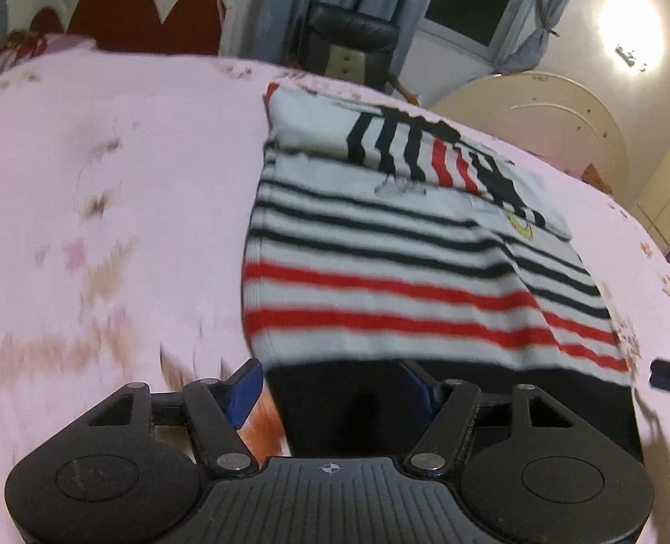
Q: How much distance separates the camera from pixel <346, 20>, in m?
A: Approximately 1.150 m.
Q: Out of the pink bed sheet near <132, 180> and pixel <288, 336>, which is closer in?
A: That would be pixel <288, 336>.
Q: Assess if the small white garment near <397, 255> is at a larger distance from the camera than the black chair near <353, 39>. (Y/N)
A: N
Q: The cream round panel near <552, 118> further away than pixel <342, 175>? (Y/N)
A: Y
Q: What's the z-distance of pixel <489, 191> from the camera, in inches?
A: Approximately 15.4 in.
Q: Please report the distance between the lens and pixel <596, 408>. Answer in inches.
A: It's about 7.7 in away.
